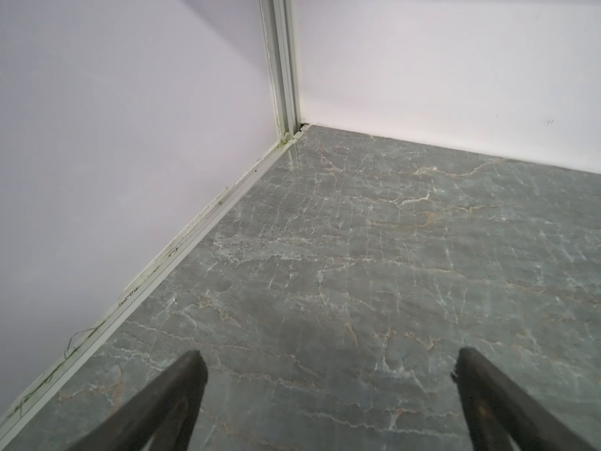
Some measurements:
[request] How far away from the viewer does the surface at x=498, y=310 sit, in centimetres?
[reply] 19.2 cm
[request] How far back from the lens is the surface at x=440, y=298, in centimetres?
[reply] 20.5 cm
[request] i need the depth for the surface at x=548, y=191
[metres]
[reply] 0.278 m
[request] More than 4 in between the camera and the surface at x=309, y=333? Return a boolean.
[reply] true
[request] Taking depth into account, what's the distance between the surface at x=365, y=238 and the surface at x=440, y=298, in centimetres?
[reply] 8.7 cm
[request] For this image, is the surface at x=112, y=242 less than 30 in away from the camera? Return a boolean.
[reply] true
